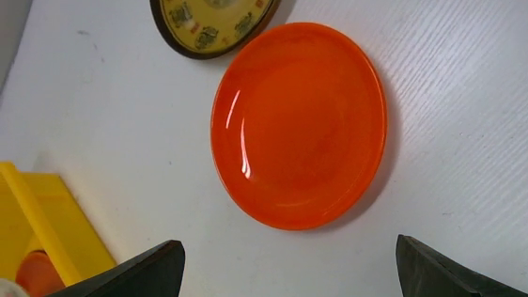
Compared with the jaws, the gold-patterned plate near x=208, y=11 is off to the left.
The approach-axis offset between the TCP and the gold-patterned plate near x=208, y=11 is 0.248 m.
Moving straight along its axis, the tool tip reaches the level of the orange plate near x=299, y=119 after 0.145 m.
